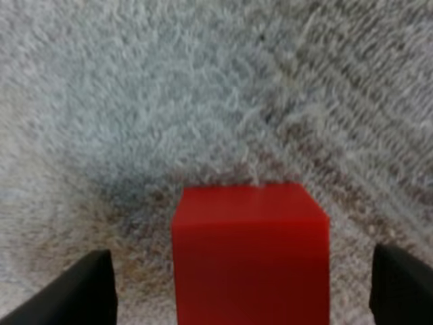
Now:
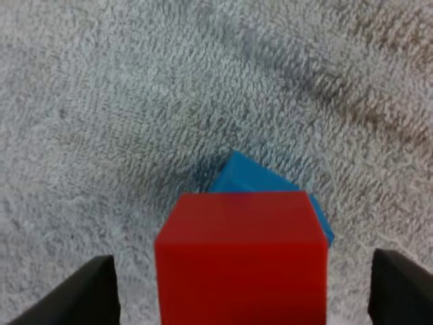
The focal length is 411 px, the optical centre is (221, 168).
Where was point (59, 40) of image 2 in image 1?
out of view
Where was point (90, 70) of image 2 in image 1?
out of view
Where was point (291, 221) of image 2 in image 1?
on the gripper
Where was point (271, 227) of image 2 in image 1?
on the gripper
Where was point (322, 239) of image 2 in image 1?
on the gripper
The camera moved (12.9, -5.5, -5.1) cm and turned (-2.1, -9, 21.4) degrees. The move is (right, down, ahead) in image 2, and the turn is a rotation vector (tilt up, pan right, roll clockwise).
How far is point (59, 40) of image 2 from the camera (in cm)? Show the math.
Same point in image 1: out of view, so can't triangulate
Depth by eye ≈ 15.0 cm
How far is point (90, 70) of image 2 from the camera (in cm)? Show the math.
Same point in image 1: out of view, so can't triangulate
Depth by eye ≈ 15.3 cm
